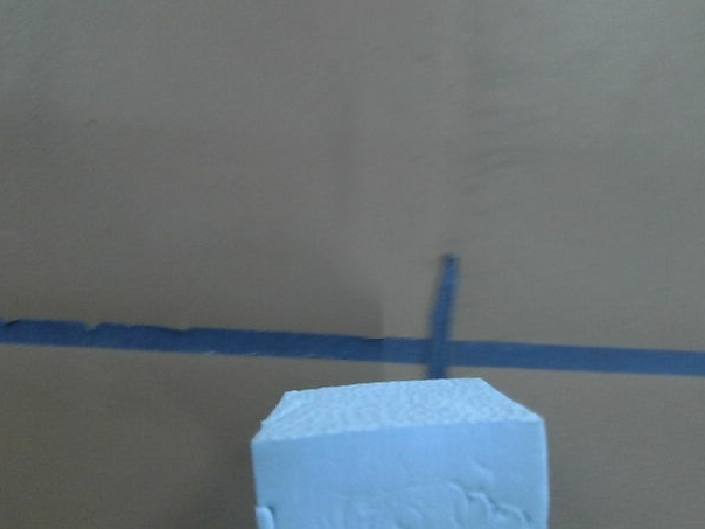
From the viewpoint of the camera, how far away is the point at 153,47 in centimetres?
21.4

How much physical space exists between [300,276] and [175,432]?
7.5cm

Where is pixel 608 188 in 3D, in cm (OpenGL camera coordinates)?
(10.3, 3.1, -21.7)

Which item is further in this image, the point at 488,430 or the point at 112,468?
the point at 112,468

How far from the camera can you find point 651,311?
0.215 m

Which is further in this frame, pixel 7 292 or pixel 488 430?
pixel 7 292

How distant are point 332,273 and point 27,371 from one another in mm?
120

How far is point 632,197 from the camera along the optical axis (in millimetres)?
217

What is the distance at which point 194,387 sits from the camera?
0.679 feet

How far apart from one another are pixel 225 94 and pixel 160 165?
0.124ft

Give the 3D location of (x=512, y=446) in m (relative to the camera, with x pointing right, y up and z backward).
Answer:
(0.036, -0.041, -0.122)

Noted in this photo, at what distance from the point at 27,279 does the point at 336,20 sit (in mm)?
157

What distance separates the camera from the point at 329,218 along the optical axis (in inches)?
8.36

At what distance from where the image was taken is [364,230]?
212 millimetres

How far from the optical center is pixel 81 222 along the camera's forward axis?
20.9cm

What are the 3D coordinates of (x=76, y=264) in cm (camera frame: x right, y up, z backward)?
(-10.5, 0.0, -20.8)

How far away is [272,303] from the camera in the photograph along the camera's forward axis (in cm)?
21.0

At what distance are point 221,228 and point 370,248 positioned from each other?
2.30 inches

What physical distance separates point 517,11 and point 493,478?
0.604 feet

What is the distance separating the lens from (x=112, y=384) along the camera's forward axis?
0.206m
